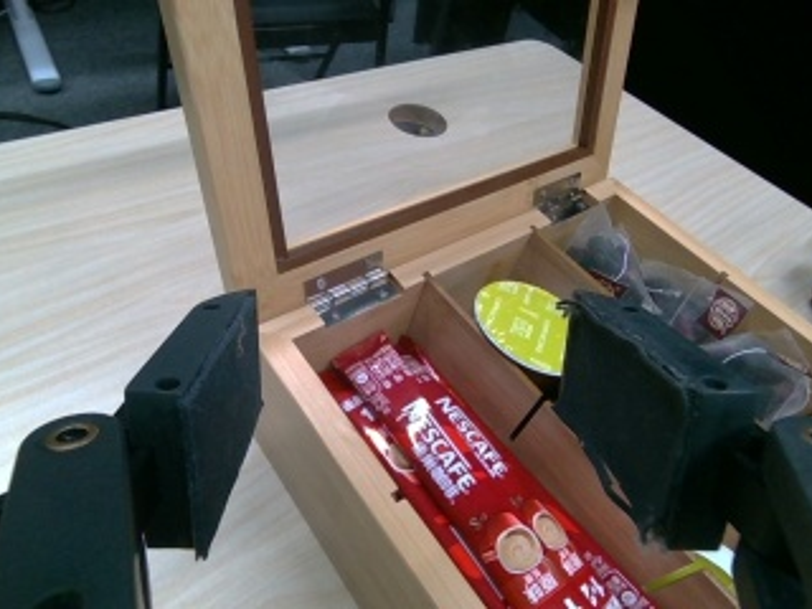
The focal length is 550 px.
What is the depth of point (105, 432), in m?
0.066
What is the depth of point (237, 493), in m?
0.238
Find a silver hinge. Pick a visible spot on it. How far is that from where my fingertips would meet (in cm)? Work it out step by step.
Where the fingertips would meet: at (414, 341), depth ≈ 11.4 cm
Silver hinge: at (343, 293), depth ≈ 22.3 cm
Forward = object depth − fingertip depth = 22.3 − 11.4 = 10.9 cm
Right of the fingertips ≈ -1.9 cm
Down from the fingertips ≈ -1.2 cm
Total distance = √(forward² + right² + down²) = √(10.9² + (-1.9)² + (-1.2)²) = 11.1 cm
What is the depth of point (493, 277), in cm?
27.1
